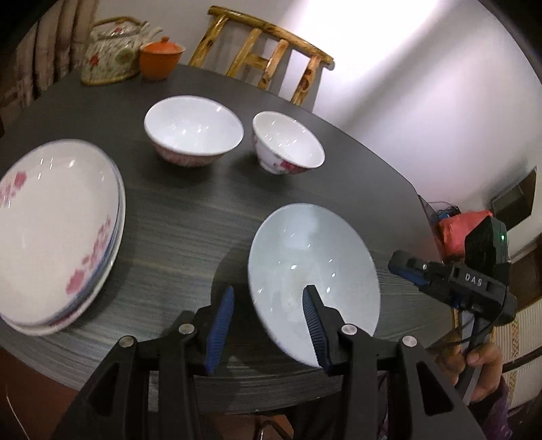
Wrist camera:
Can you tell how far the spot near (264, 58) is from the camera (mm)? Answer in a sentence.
That's 457 mm.
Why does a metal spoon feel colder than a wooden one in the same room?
Metal conducts heat away from your hand faster than wood does.
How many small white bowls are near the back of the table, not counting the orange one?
There are two small white bowls near the back.
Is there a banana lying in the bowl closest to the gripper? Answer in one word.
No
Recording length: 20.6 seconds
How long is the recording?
20.6 seconds
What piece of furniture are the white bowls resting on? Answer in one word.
Table
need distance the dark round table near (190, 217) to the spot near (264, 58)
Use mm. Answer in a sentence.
My estimate is 572 mm.
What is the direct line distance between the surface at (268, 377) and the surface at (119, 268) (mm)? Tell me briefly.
About 163 mm, straight-line.
